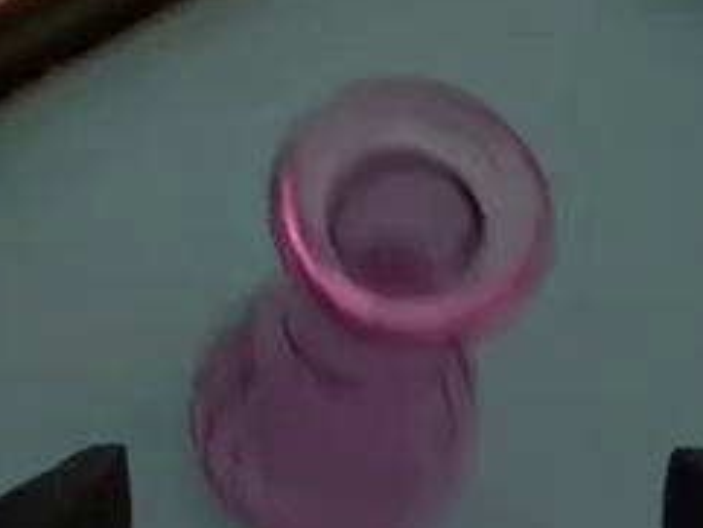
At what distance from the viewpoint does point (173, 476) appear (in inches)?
9.31

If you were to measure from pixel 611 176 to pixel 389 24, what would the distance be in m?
0.081

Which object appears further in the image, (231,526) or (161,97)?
(161,97)

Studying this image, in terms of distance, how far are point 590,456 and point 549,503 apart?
17 millimetres

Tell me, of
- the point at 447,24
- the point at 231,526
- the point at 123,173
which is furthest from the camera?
the point at 447,24

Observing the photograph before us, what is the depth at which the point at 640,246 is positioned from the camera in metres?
0.275

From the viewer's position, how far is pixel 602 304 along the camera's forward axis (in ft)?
0.878

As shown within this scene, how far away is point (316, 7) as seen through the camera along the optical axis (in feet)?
0.965

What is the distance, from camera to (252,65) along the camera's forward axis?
11.19 inches

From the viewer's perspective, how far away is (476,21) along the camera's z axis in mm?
298

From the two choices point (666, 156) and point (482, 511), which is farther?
point (666, 156)

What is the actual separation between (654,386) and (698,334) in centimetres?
2.1

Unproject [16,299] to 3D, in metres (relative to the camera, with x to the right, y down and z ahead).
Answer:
(-0.089, 0.009, 0.248)

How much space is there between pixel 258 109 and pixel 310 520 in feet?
0.398

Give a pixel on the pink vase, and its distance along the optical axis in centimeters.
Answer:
[377,307], 13.4 centimeters

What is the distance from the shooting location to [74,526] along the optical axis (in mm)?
84

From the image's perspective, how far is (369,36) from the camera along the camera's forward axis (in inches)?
11.51

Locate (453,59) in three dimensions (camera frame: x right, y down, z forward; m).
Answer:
(0.031, -0.061, 0.292)
